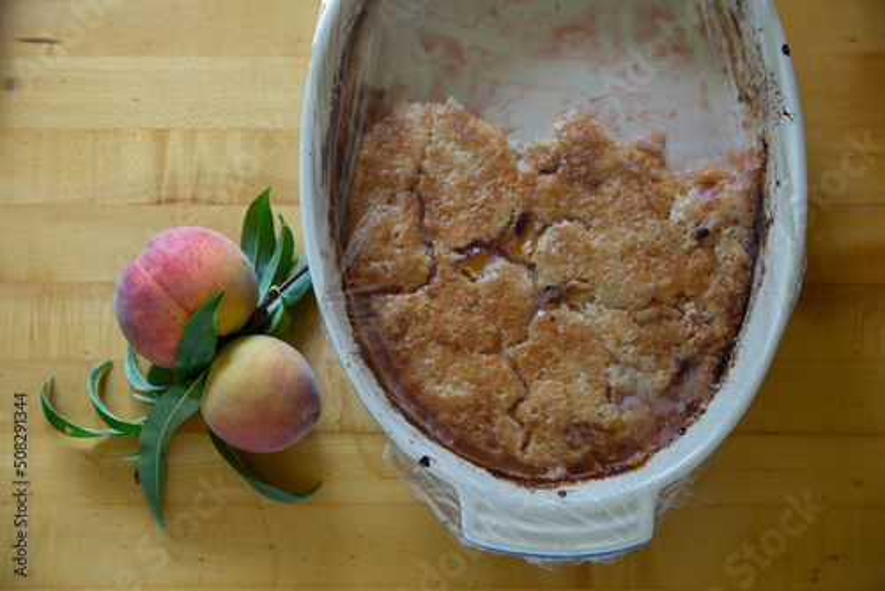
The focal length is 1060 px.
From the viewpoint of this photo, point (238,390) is 0.52 meters away.
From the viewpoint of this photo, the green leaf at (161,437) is 0.55 meters away.
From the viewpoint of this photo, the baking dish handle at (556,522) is 0.50 meters away.
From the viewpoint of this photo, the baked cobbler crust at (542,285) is 0.53 meters away.
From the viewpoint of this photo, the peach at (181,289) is 0.51 meters away.
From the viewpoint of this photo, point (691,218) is 0.53 meters away.
